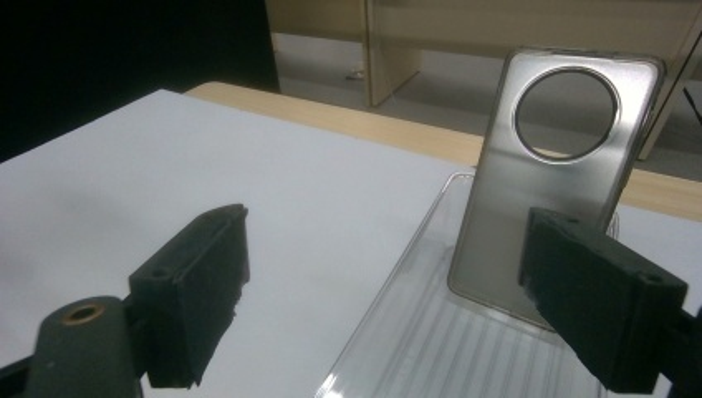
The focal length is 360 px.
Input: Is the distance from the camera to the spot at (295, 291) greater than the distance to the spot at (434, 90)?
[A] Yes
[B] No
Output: [B] No
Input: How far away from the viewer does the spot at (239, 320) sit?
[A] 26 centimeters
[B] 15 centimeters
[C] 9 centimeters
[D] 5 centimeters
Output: [A] 26 centimeters
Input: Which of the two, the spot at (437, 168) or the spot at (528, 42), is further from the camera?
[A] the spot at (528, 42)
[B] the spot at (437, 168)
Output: [A] the spot at (528, 42)
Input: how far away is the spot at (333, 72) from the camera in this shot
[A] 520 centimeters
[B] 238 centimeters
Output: [B] 238 centimeters
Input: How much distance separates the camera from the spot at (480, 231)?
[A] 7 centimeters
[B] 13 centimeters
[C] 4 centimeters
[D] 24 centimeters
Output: [D] 24 centimeters
